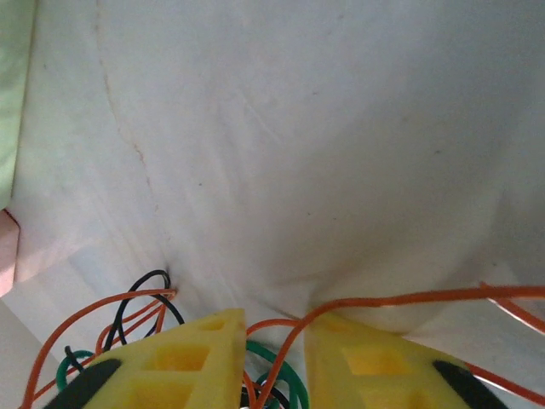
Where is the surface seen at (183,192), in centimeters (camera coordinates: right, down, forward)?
(-2.5, -0.3, 9.4)

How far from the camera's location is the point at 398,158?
2.17 inches

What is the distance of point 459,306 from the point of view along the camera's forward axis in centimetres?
6.3

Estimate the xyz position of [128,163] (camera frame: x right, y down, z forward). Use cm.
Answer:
(-4.3, -1.3, 10.2)

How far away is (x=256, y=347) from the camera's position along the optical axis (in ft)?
0.377

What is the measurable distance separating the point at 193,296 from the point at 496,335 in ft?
0.314

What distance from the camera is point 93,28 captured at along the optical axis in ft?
0.259

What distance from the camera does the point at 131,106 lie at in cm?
8.7

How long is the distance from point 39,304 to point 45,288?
83 mm

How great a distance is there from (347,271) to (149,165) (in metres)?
0.062

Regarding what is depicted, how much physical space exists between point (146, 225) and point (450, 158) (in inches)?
3.84

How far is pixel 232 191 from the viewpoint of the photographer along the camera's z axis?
0.082 m

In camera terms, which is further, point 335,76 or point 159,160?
point 159,160

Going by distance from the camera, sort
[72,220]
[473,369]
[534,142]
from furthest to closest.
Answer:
1. [72,220]
2. [473,369]
3. [534,142]

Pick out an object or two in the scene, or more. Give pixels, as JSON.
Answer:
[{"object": "orange cable", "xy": [409, 300]}, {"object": "green cable", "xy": [292, 377]}]

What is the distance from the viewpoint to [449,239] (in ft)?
0.189

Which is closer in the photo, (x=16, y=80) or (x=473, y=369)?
(x=473, y=369)

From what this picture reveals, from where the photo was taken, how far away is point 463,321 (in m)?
0.065
